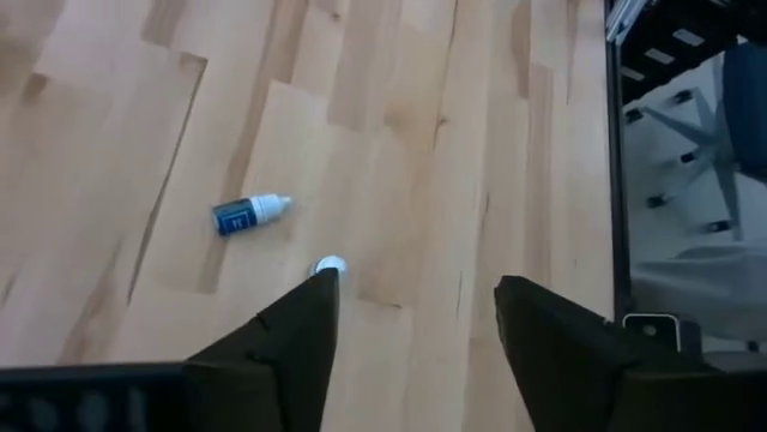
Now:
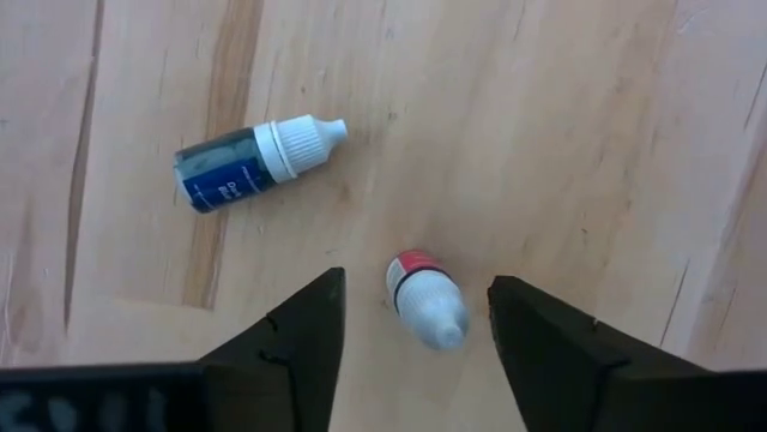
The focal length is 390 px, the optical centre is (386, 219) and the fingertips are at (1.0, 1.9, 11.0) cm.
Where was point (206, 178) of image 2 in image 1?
[228, 217]
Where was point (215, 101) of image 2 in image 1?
[226, 186]
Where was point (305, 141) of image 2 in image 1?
[273, 205]
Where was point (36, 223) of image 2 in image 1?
[123, 245]
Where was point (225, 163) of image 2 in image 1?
[237, 211]
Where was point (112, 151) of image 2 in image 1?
[172, 207]
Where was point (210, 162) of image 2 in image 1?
[230, 210]
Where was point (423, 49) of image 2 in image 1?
[325, 170]
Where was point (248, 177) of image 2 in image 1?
[247, 218]
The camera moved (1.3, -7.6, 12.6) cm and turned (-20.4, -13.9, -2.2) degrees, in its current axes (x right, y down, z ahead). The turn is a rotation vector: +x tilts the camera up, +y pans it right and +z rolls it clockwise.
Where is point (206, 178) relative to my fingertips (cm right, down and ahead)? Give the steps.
Match in image 1: (228, 217)
Lens distortion: small
With the camera's turn undone = (228, 217) rotated by (20.4, 13.9, 2.2) degrees = (327, 72)
Shift in x = 327 - 206 = 121 px
Pixels from centre = 327 - 386 = -59 px
Depth = (focal length * move right - pixels from centre * move ahead) / shift = (390 * 1.3 - (-59) * 12.6) / 121 = (507 - (-743.4)) / 121 = 1250.4 / 121 = 10.3 cm
Right of the camera = (x - centre x) * depth / focal length = (206 - 386) * 10.3 / 390 = -4.8 cm
Down from the camera = (y - centre y) * depth / focal length = (178 - 219) * 10.3 / 390 = -1.1 cm
From the fingertips = (right, down, depth) - fingertips = (-4.8, -1.1, 10.3) - (1.0, 1.9, 11.0) = (-5.8, -3.0, -0.7) cm
Between the fingers? no
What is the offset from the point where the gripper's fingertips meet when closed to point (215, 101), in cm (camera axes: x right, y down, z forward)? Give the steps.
Match in image 1: (226, 186)
Lens distortion: small
With the camera's turn undone = (226, 186) rotated by (20.4, 13.9, 2.2) degrees = (323, 38)
Shift in x = 323 - 215 = 108 px
Pixels from centre = 323 - 386 = -63 px
Depth = (focal length * move right - pixels from centre * move ahead) / shift = (390 * 1.3 - (-63) * 12.6) / 108 = (507 - (-793.8)) / 108 = 1300.8 / 108 = 12.0 cm
Right of the camera = (x - centre x) * depth / focal length = (215 - 386) * 12.0 / 390 = -5.3 cm
Down from the camera = (y - centre y) * depth / focal length = (101 - 219) * 12.0 / 390 = -3.6 cm
From the fingertips = (right, down, depth) - fingertips = (-5.3, -3.6, 12.0) - (1.0, 1.9, 11.0) = (-6.3, -5.5, 1.0) cm
Between the fingers? no
